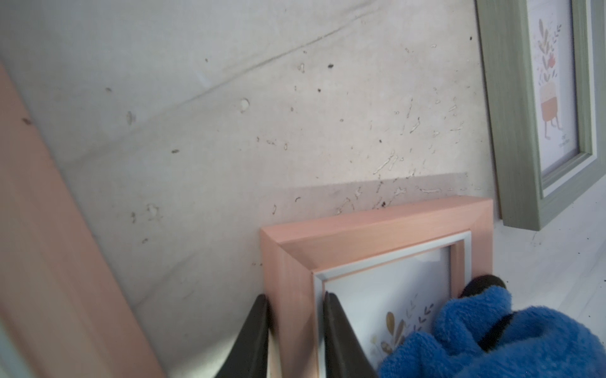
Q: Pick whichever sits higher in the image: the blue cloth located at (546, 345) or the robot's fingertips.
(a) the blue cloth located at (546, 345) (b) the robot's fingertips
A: (b) the robot's fingertips
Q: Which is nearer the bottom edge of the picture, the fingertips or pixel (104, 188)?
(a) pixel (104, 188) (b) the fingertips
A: (b) the fingertips
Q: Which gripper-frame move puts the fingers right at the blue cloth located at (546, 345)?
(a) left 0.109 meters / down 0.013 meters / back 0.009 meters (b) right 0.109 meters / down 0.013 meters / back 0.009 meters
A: (b) right 0.109 meters / down 0.013 meters / back 0.009 meters
